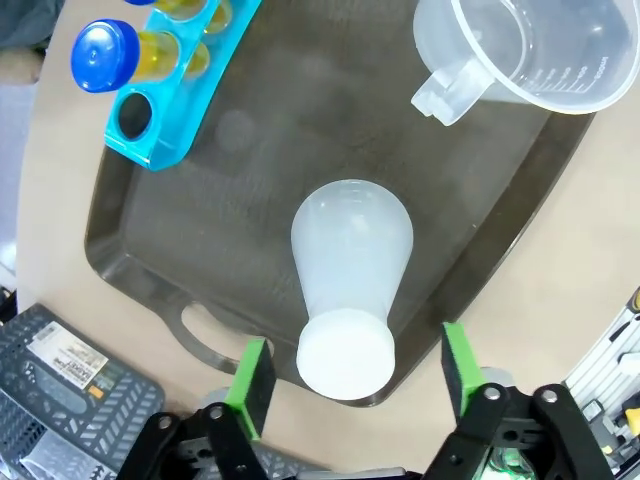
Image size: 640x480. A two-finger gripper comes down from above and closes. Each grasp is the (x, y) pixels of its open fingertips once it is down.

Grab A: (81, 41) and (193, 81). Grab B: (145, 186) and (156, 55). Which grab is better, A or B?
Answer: A

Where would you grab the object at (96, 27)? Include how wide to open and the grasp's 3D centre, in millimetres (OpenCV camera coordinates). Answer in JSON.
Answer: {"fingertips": [[122, 110], [143, 4]], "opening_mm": 56, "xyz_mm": [-94, -92, 145]}

